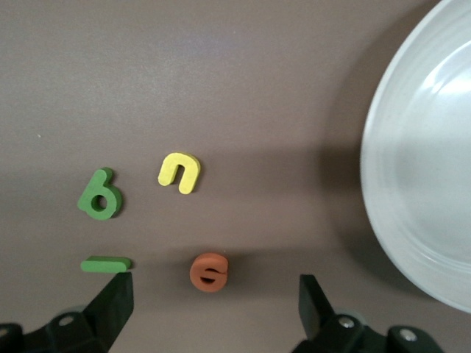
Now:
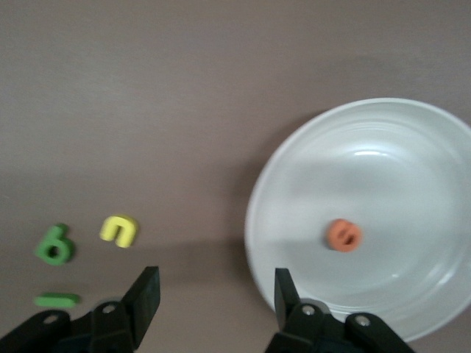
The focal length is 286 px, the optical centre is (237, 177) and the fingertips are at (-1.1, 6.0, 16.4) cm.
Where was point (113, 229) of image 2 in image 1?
[172, 169]
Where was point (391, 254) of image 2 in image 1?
out of view
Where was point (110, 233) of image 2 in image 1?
[169, 175]
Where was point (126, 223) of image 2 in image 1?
[189, 161]
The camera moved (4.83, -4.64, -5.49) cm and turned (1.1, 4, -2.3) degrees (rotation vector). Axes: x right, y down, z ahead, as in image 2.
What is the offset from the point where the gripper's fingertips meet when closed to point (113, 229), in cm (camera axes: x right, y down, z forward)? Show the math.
Same point in image 1: (172, 169)
Lens distortion: small
Without the rotation = (172, 169) rotated by (-1.1, -4, 2.3) degrees = (151, 171)
Parallax in y = 171 - 229 = -58 px
Pixels from centre = 171 - 177 = -6 px
Depth = (focal length * move down - pixels from centre * move ahead) / parallax = (286 * (-4.64) - (-6) * (-5.49)) / (-58) = (-1327.04 - 32.94) / (-58) = -1359.98 / (-58) = 23.4 cm
Right of the camera = (x - centre x) * depth / focal length = (113 - 237) * 23.4 / 286 = -10.1 cm
Down from the camera = (y - centre y) * depth / focal length = (229 - 177) * 23.4 / 286 = 4.3 cm
From the fingertips = (right, down, depth) - fingertips = (-10.1, 4.3, 23.4) - (-1.1, 6.0, 16.4) = (-9.0, -1.7, 7.0) cm
Between the fingers? no
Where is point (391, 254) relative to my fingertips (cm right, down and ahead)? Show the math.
Same point in image 1: out of view, so can't triangulate
Depth by eye ≈ 24.1 cm
Right of the camera = (x - centre x) * depth / focal length = (391 - 237) * 24.1 / 286 = 13.0 cm
Down from the camera = (y - centre y) * depth / focal length = (254 - 177) * 24.1 / 286 = 6.5 cm
From the fingertips = (right, down, depth) - fingertips = (13.0, 6.5, 24.1) - (-1.1, 6.0, 16.4) = (14.1, 0.5, 7.7) cm
Between the fingers? no
